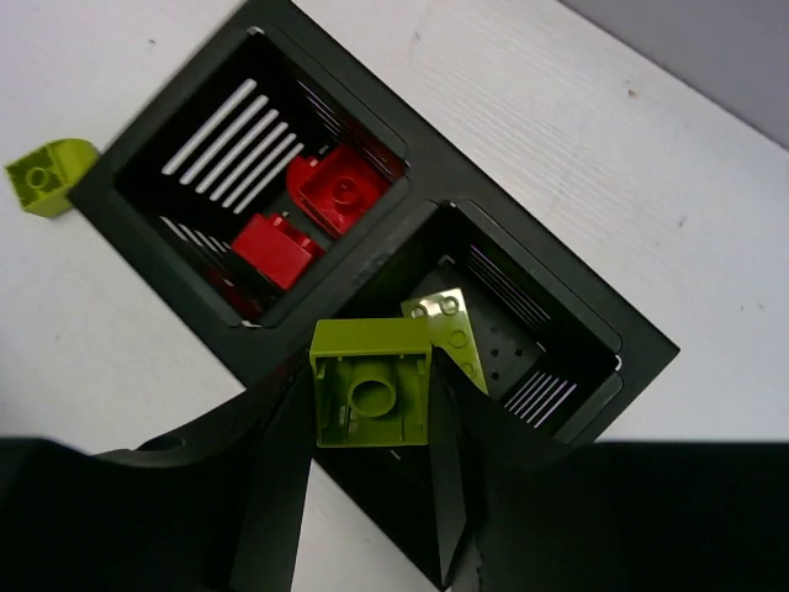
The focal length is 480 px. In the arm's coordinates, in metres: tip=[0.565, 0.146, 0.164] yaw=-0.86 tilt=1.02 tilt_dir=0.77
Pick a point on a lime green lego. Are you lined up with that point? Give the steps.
Lime green lego: pixel (371, 363)
Going straight down, the gripper lands at: (374, 357)
Gap right in the picture ~ 0.002 m
Gap up in the picture ~ -0.003 m
Picture right, in the arm's axes = (cos(yaw), sin(yaw)) = (cos(-0.86), sin(-0.86)) = (0.652, -0.758)
Picture up, in the arm's axes = (-sin(yaw), cos(yaw)) = (0.758, 0.652)
Move = gap right * picture right + gap up * picture up = 0.002 * (0.652, -0.758) + (-0.003) * (0.758, 0.652) = (-0.001, -0.003) m
New position = tip + move = (0.565, 0.146) + (-0.001, -0.003) = (0.564, 0.143) m
Length of the move = sqrt((-0.001)**2 + (-0.003)**2) = 0.003 m
Lined up (within 0.02 m)? 0.003 < 0.02, so yes
